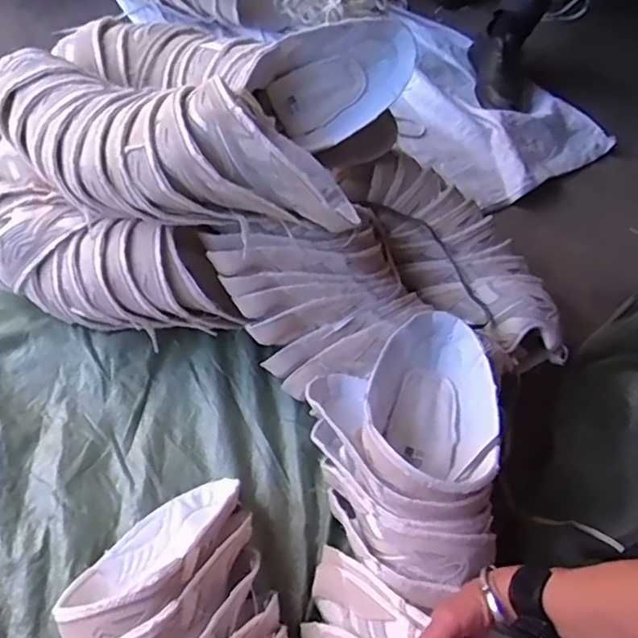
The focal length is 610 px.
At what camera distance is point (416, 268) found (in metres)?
0.877

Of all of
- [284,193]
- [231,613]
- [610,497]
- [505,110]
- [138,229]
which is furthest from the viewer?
[505,110]

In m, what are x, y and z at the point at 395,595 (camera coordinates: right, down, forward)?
(0.073, 0.264, 0.582)

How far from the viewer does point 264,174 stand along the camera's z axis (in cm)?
66.0

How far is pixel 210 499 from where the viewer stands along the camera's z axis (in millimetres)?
740

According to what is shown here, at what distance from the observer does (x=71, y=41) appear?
83.9 centimetres

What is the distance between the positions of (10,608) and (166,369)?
1.085 ft

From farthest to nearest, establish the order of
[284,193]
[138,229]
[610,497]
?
[610,497] > [138,229] > [284,193]

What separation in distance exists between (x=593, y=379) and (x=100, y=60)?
84.4 centimetres

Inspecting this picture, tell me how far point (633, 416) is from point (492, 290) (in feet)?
0.997

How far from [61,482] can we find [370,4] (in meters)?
1.280

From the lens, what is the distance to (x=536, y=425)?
881mm

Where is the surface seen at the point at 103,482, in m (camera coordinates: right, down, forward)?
(-0.264, 0.200, 0.749)

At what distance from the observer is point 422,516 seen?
614mm

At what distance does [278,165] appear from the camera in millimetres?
648

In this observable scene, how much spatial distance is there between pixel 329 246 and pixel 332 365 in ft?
0.509

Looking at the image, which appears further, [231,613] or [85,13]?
[85,13]

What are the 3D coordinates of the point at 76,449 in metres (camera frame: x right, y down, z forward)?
(-0.302, 0.162, 0.761)

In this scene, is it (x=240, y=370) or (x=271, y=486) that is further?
(x=240, y=370)

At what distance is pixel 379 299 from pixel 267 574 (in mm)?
359

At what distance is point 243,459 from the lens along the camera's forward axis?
0.786 m

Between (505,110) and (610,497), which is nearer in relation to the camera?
(610,497)

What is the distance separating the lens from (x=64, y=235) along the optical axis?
77.1 cm
